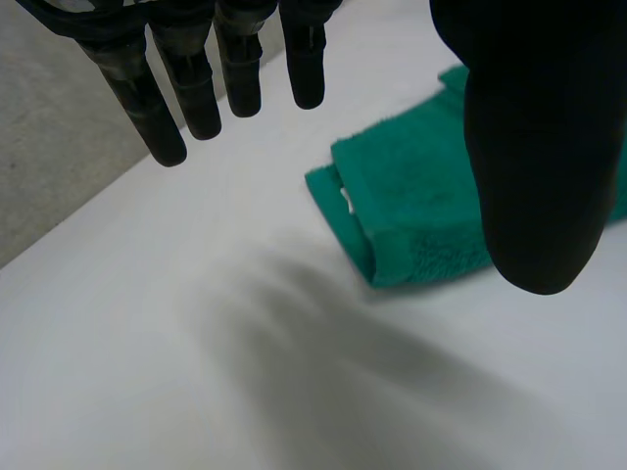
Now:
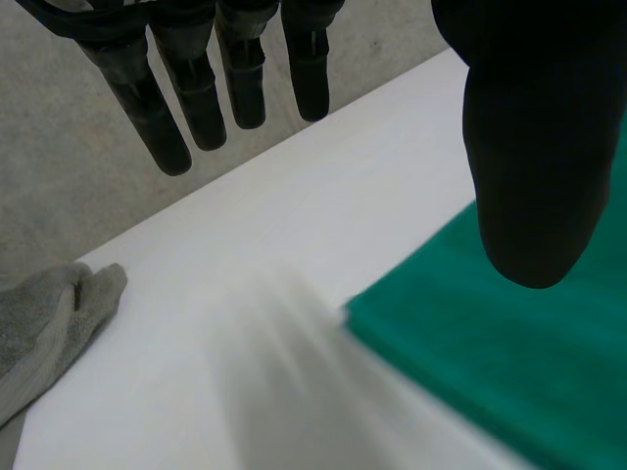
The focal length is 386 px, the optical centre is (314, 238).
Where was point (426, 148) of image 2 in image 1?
[291, 131]
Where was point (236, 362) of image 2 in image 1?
[89, 422]
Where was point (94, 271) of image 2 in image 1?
out of view
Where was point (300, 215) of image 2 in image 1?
[166, 228]
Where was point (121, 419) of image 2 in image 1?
out of view
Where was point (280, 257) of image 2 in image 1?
[144, 280]
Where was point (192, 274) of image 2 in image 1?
[47, 322]
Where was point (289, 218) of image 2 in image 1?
[155, 234]
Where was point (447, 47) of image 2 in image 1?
hidden
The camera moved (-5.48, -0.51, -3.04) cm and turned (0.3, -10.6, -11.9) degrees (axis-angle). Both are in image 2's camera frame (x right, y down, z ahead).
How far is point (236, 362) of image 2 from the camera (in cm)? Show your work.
In image 1: (89, 422)
Lens distortion: small
Without the rotation = (89, 422) rotated by (-0.3, 10.6, 11.9) degrees = (146, 369)
Disparity in x = 146 - 236 = -90 px
Pixels from centre = 146 - 314 = -168 px
Depth = (focal length × move right - pixels from centre × move ahead) / disparity = (386 × (-5.48) - (-168) × (-3.04)) / (-90) = (-2115.28 - 510.72) / (-90) = -2626 / (-90) = 29.2 cm
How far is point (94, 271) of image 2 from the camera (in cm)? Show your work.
In image 1: out of view, so can't triangulate
Depth by eye ≈ 56.4 cm
